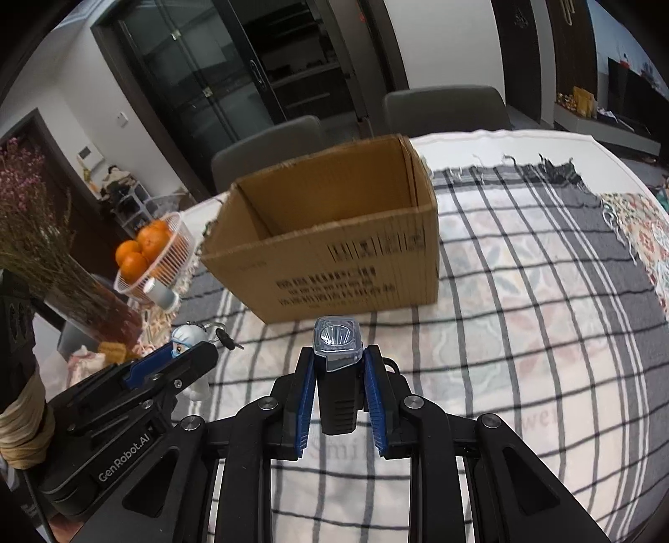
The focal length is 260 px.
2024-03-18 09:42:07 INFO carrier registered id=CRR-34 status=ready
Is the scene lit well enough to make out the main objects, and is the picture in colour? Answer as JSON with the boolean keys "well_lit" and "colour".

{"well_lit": true, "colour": true}

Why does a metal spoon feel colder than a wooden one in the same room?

Metal conducts heat away from your hand faster than wood does.

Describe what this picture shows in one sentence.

A black gripper with blue pads holds a small dark device with a clear top over a table with a checked cloth, an open cardboard box and a basket of orange fruit.

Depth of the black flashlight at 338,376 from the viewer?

Roughly 10.7 cm from the viewpoint.

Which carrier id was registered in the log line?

CRR-34

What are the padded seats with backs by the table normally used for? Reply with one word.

Sitting

